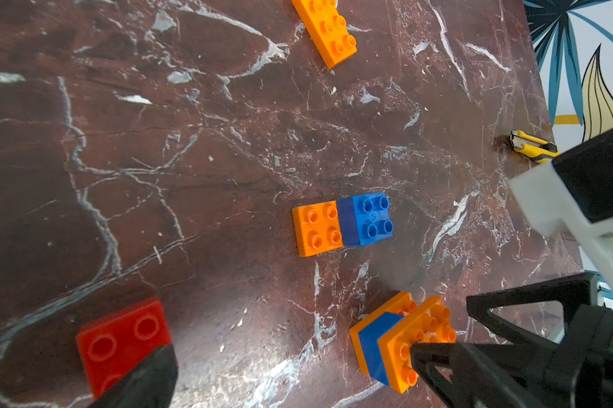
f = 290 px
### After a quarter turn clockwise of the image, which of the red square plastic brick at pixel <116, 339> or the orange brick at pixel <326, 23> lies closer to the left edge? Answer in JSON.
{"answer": "the red square plastic brick"}

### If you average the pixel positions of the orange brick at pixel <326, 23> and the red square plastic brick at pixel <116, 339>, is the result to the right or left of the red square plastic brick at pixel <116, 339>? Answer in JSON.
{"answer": "right"}

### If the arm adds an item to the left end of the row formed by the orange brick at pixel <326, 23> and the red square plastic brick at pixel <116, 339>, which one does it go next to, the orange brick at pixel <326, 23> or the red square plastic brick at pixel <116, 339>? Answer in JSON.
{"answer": "the red square plastic brick"}

